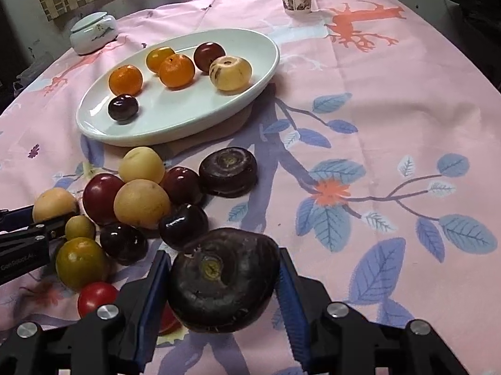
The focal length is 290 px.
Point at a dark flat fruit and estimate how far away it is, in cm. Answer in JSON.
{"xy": [228, 286], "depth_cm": 10.3}
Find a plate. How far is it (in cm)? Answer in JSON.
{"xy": [181, 128], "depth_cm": 23.7}
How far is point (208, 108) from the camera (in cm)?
29.5
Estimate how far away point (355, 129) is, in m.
0.230
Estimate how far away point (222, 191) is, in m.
0.212
